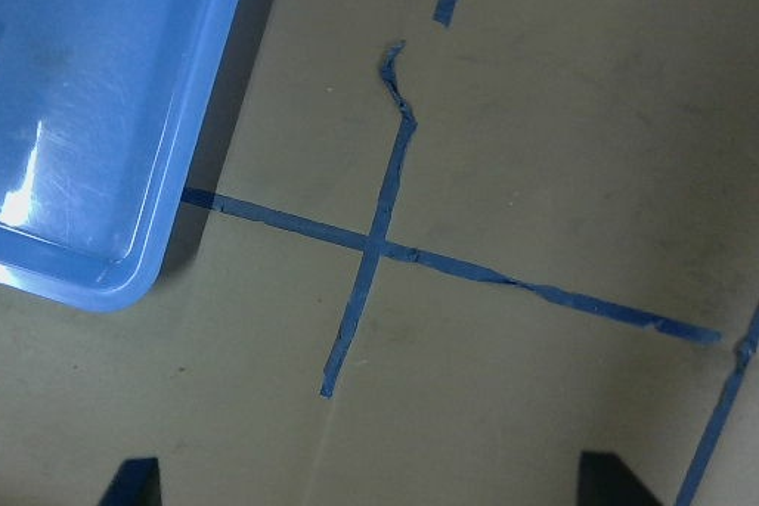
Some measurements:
how far do I still have to push forward to be even with the large shallow blue plastic tray @ column 34, row 179
Reply in plain English.
The fingertips would draw level with the large shallow blue plastic tray @ column 34, row 179 after a forward move of 26.0 cm.

Which horizontal and vertical shift centers the end effector on the large shallow blue plastic tray @ column 34, row 179? Reply in plain English.
The planar move that aligns the end effector with the large shallow blue plastic tray @ column 34, row 179 is 18.2 cm left and 6.1 cm up.

